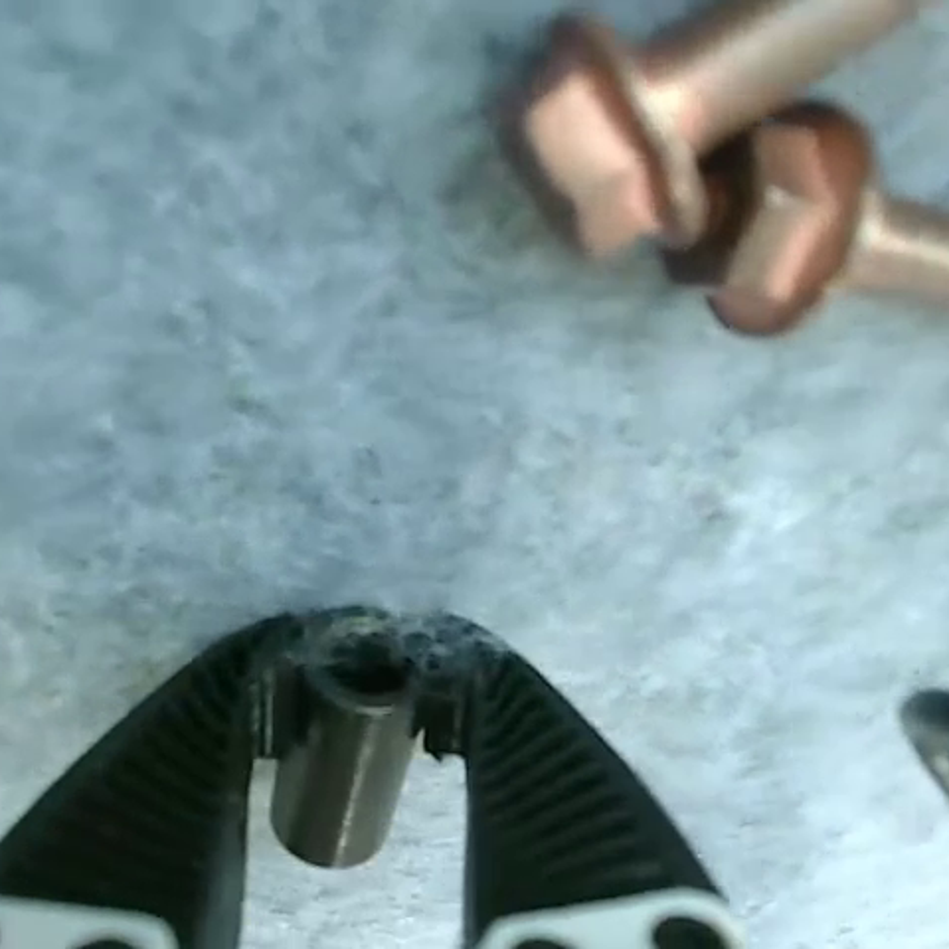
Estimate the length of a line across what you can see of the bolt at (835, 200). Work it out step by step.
True span ≈ 1.5 cm
Opposite edges: (828, 105), (842, 289)
Span in the image = √((842 − 828)² + (289 − 105)²) = 185 px
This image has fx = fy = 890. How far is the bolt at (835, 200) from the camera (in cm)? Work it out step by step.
Depth = focal length × true span / span in the image = 890 × 1.5 / 185 = 7.2 cm
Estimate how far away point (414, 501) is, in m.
0.102
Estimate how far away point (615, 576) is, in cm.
11.5
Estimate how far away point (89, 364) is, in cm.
8.4
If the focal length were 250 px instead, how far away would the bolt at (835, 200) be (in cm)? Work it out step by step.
Depth = focal length × true span / span in the image = 250 × 1.5 / 185 = 2.0 cm
